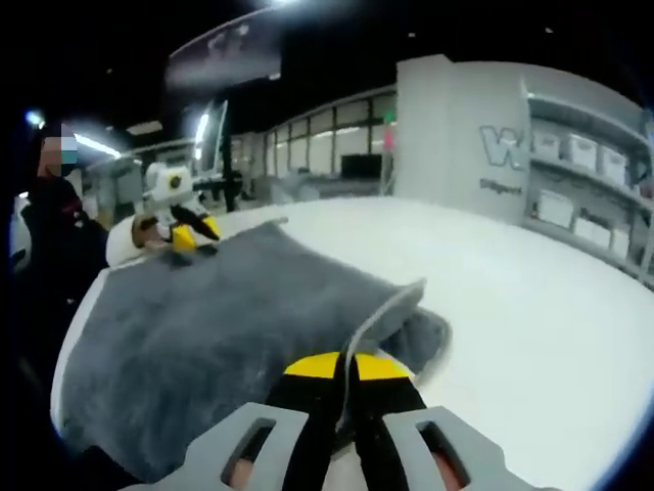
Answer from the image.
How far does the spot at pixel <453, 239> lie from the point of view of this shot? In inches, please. around 16.7 in
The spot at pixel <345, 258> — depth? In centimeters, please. around 31.7 cm
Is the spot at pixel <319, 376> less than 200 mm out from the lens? yes
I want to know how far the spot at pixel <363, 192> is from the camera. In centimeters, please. around 266.2 cm
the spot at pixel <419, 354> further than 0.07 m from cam yes
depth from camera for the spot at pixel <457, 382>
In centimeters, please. around 11.9 cm
